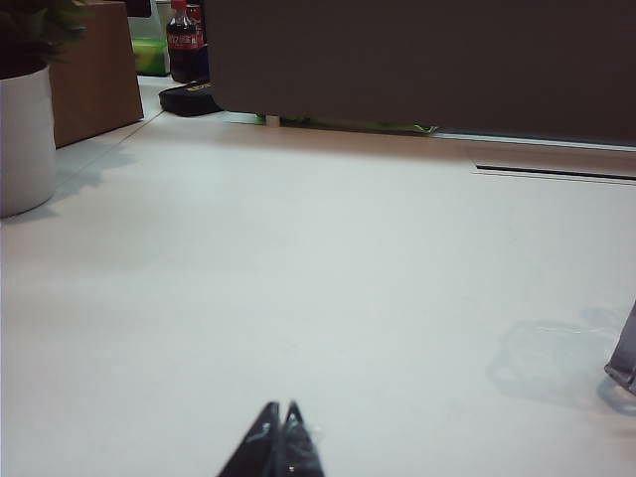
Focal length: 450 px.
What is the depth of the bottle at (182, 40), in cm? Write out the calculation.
Actual size ~ 6.5 cm
Edges: (168, 42), (199, 39)
Size in pixels = sqrt((199 - 168)**2 + (42 - 39)**2) = 31 px
Distance from the camera = focal length * actual size / size in pixels = 450 * 6.5 / 31 = 94.4 cm
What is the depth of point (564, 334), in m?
0.350
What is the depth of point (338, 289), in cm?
38.4
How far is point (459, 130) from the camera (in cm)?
78.2
